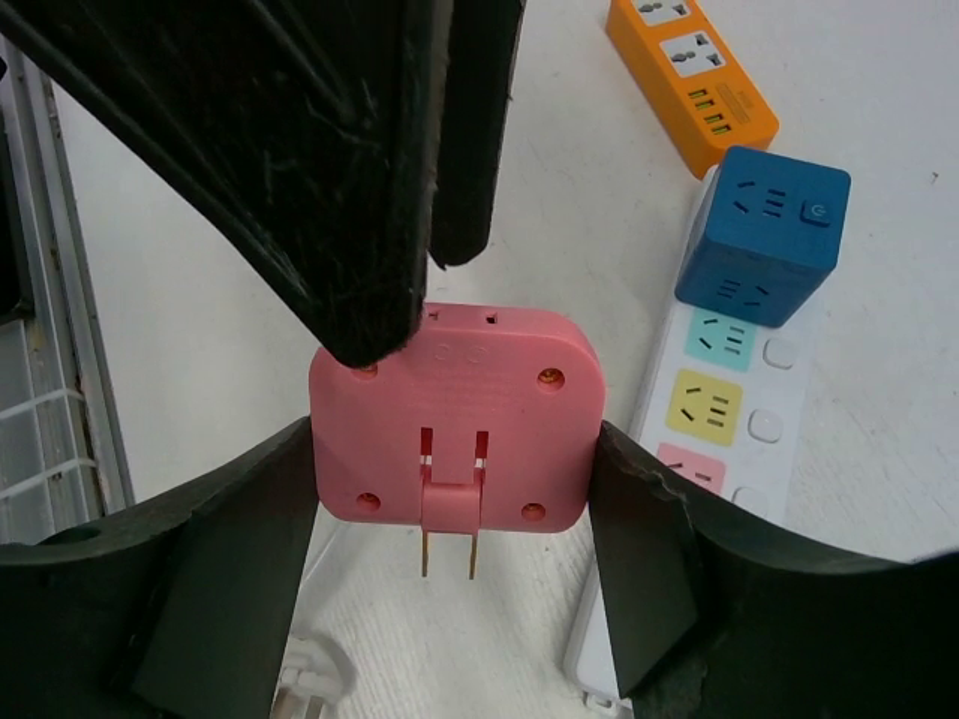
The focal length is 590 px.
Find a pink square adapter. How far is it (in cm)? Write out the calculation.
Location: (447, 427)
Edges: (312, 417), (598, 435)
Size in pixels = √((598 − 312)² + (435 − 417)²) = 287 px
Physical size ≈ 6.4 cm
Distance = focal length × physical size ÷ size in pixels = 590 × 6.4 ÷ 287 = 13.2 cm
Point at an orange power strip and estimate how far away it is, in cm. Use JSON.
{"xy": [694, 62], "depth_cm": 38.2}
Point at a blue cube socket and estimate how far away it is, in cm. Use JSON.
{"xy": [764, 240], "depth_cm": 26.4}
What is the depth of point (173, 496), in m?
0.094
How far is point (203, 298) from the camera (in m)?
0.367
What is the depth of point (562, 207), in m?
0.381
